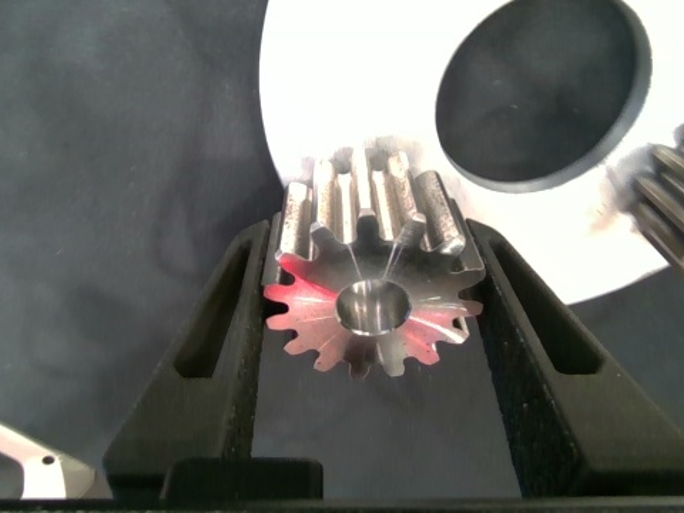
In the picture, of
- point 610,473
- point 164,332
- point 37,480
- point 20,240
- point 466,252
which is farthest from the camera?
point 37,480

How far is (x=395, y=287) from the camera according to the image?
0.336ft

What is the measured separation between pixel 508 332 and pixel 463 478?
167 millimetres

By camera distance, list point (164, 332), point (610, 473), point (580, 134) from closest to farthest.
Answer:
point (610, 473) → point (580, 134) → point (164, 332)

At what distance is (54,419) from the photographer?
0.210 m

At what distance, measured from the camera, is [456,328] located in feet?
0.348

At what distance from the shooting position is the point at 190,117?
12.5 centimetres

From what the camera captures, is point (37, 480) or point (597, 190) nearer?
point (597, 190)

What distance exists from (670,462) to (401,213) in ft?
0.191

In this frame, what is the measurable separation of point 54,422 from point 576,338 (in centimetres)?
22.7

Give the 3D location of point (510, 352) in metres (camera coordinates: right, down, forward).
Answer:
(0.032, 0.018, 0.090)

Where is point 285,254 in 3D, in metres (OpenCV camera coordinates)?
(-0.011, 0.000, 0.091)

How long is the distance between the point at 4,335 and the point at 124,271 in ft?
0.222

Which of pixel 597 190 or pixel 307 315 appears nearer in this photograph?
pixel 307 315

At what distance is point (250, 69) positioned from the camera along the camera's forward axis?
0.385 feet

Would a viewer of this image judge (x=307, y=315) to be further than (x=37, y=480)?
No

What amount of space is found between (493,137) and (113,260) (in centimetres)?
12.7

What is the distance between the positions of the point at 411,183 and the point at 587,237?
0.065 meters

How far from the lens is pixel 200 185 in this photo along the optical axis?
0.137 metres

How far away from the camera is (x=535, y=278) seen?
98 mm

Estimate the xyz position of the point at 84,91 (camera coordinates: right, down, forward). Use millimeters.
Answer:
(-70, -45, 122)

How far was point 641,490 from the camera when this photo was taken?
6.5cm

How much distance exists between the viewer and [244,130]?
0.416 ft
